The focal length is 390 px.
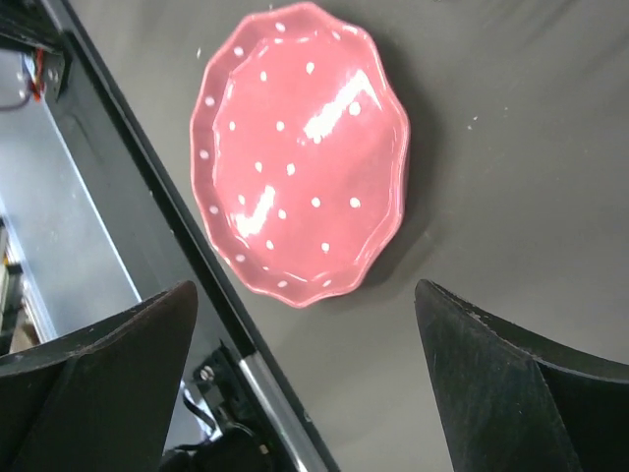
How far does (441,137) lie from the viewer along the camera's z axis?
209 millimetres

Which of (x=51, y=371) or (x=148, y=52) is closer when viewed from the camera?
(x=51, y=371)

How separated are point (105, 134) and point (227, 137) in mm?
239

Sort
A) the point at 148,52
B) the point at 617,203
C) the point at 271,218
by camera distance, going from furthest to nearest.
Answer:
1. the point at 148,52
2. the point at 271,218
3. the point at 617,203

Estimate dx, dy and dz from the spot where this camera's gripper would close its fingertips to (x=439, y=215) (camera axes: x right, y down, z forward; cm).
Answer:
(7.5, -3.3, 6.8)

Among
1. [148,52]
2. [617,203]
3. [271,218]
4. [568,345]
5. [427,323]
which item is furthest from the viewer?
[148,52]

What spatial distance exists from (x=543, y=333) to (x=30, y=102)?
0.75 m

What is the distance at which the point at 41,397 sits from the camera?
0.06 metres

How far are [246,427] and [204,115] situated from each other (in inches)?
10.80

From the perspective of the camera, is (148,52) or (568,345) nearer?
(568,345)

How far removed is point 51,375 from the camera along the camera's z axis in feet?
0.22

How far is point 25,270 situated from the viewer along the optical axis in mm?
782

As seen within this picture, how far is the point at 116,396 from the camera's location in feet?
0.29

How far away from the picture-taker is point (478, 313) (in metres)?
0.11

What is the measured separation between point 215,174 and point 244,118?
0.185 feet

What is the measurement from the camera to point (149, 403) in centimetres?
10.5

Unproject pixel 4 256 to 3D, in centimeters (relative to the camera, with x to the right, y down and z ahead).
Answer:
(-69.0, 3.8, 84.6)

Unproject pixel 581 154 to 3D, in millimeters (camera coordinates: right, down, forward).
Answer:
(120, -38, 171)

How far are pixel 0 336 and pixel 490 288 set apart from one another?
3.713 ft

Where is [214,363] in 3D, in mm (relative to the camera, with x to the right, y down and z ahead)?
(-99, 123, 381)

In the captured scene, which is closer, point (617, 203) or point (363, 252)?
point (617, 203)

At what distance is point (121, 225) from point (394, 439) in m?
0.39

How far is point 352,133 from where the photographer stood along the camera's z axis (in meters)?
0.24

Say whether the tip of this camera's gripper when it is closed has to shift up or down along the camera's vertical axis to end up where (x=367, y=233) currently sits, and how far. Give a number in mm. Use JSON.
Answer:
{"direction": "up", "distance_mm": 24}

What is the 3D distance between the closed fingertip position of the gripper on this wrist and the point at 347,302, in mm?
127

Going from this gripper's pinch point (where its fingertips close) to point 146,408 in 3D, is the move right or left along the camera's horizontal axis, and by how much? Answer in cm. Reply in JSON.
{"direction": "left", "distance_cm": 4.2}

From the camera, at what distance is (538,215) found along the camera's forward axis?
18.6cm
